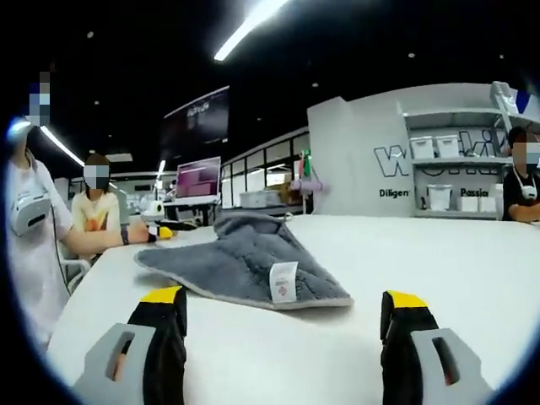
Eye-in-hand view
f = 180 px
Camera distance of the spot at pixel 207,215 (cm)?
Estimated at 107.1cm.
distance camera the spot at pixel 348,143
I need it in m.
2.596m from the camera.
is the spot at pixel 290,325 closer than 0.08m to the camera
nope
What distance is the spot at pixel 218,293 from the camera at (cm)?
Roughly 19.5cm from the viewpoint.
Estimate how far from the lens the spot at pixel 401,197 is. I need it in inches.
It's 85.1in away.
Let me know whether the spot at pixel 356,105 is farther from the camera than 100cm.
yep
